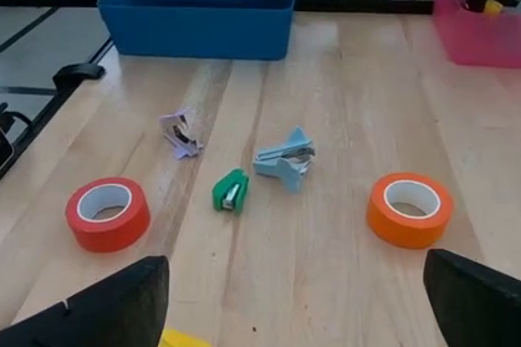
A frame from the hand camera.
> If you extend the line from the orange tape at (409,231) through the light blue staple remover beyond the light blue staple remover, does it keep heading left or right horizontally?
Left
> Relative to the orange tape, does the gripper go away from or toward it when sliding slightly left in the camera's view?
Away from
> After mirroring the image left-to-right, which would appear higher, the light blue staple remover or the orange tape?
The light blue staple remover
